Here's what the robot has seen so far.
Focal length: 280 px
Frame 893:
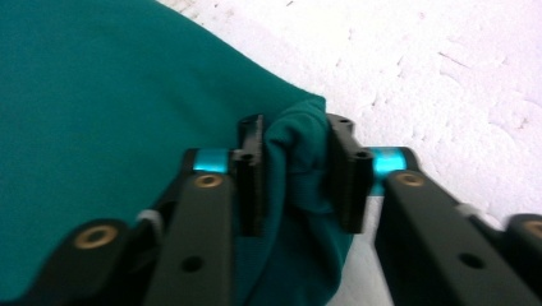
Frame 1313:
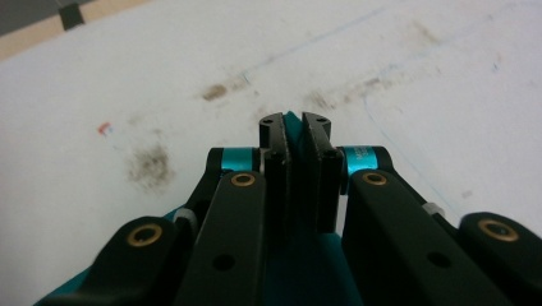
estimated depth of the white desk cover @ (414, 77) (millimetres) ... 182
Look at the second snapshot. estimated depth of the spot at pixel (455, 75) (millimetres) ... 179
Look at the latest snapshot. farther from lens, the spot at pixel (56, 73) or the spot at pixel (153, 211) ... spot at pixel (56, 73)
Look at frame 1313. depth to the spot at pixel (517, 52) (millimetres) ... 183
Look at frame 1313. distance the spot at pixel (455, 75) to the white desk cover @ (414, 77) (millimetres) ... 25
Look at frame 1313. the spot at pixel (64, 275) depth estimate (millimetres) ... 144
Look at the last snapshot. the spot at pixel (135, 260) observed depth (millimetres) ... 53
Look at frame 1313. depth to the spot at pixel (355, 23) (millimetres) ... 214
